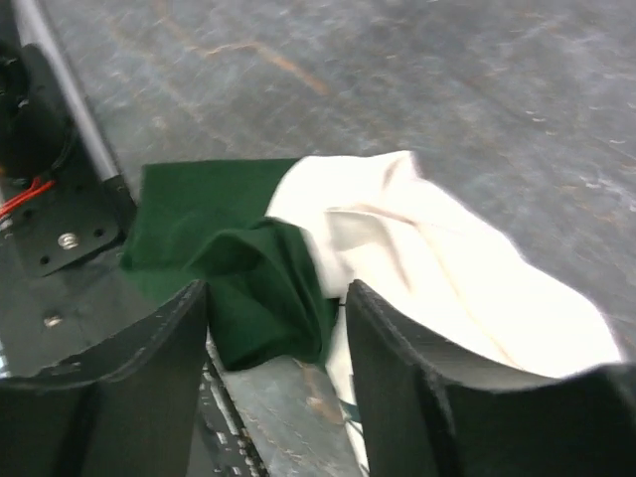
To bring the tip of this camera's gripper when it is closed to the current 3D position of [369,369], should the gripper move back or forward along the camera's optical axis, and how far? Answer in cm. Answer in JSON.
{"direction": "back", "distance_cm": 4.5}

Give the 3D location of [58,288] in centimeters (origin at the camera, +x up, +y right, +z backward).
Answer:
(-3.4, -17.5, -27.4)

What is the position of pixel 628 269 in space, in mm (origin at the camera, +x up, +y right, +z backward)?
(-20, 201, -296)

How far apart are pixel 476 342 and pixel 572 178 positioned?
14.8 cm

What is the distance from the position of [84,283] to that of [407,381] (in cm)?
26.8

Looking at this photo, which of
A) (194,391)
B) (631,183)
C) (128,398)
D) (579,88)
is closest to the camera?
(128,398)

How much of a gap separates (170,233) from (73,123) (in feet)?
0.41

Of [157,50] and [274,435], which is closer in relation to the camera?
[274,435]

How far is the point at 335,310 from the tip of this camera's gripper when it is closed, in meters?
0.11

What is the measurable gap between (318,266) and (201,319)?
128 mm

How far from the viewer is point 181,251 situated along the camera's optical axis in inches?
10.95

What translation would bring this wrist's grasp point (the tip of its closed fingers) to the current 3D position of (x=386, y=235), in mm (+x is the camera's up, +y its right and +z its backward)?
(19, 52, -95)

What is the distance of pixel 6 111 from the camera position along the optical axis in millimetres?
220

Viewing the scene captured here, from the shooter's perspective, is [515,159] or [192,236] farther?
[515,159]

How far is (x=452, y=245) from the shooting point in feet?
0.84

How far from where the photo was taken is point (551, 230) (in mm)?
303

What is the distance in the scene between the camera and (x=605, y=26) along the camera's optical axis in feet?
1.20

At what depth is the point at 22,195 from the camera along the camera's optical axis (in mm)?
288

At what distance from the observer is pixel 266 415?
25.8 centimetres

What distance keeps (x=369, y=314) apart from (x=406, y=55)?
29.8 centimetres

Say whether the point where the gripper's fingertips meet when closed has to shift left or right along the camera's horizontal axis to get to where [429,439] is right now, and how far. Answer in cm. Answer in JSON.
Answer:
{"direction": "right", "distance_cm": 3.1}

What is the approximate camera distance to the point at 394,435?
82mm

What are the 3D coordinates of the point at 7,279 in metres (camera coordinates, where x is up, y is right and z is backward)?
(-0.028, -0.213, -0.275)

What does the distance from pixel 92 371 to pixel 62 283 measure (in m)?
0.25

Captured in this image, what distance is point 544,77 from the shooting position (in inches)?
13.64

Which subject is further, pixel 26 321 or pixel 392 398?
pixel 26 321

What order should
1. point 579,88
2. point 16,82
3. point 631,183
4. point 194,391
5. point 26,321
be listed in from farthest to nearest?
point 579,88
point 631,183
point 26,321
point 16,82
point 194,391
